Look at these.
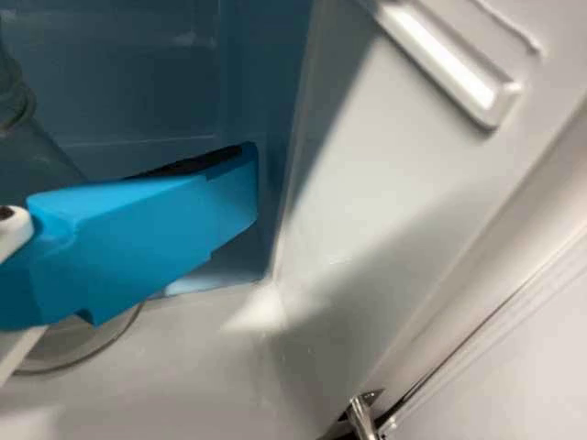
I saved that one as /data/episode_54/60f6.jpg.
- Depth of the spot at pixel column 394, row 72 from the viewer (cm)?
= 8.6
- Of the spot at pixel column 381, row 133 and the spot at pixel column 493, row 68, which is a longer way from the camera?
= spot at pixel column 381, row 133
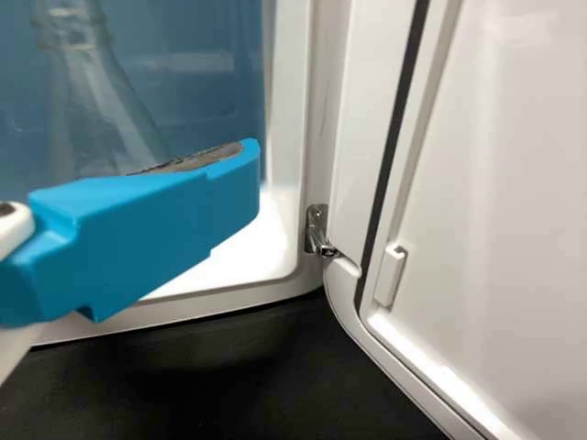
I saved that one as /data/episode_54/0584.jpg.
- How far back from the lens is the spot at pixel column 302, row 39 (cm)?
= 16.6
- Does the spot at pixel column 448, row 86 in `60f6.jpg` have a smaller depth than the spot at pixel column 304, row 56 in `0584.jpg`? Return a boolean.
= True
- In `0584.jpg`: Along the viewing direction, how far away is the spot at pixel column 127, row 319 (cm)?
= 21.5
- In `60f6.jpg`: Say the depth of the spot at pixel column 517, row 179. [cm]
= 6.2
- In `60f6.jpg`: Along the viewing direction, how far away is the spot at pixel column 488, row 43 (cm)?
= 6.3
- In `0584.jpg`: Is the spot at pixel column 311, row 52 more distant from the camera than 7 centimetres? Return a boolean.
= True
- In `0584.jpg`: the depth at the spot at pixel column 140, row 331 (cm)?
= 21.9
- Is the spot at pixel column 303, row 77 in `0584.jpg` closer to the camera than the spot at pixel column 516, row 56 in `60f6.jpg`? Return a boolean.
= False
